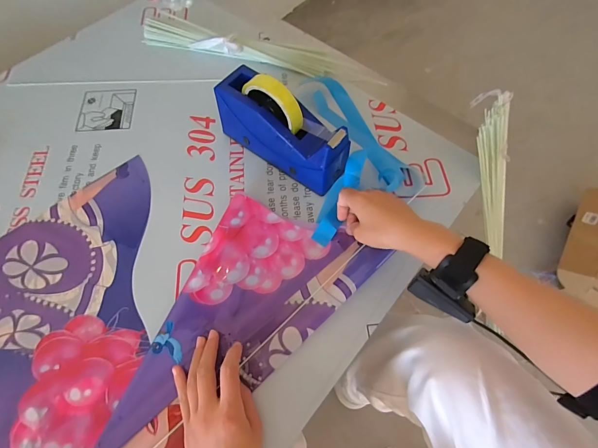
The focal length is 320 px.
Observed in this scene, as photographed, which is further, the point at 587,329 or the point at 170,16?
the point at 170,16

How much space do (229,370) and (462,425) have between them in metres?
0.246

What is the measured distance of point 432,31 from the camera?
1.483m

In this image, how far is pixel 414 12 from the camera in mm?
1510

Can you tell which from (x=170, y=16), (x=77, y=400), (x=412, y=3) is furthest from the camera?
(x=412, y=3)

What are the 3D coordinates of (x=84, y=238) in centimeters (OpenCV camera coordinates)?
(-30.3, 2.1, 45.4)

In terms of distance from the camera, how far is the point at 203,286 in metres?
0.408

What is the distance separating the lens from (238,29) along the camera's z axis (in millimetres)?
654

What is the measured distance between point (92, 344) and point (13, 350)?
0.091 m

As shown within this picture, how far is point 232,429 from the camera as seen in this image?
31.4 centimetres

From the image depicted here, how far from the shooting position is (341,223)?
1.517 ft

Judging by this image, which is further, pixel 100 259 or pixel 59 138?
pixel 59 138

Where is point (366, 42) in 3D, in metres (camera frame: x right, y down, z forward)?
(0.305, -0.817, 1.449)

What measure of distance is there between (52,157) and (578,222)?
1.273 meters

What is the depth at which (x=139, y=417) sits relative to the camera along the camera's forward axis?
0.355 metres

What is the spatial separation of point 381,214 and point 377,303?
0.125m

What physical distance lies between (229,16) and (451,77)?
3.420 feet

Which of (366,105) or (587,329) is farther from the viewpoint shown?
(366,105)

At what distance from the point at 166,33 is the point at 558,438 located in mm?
833

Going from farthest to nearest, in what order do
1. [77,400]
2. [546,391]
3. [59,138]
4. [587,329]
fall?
1. [59,138]
2. [77,400]
3. [546,391]
4. [587,329]

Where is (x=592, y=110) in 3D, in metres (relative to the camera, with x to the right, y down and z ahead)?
(1.243, -0.481, 1.364)

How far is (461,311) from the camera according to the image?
1.136ft

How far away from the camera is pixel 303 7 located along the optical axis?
147.2cm
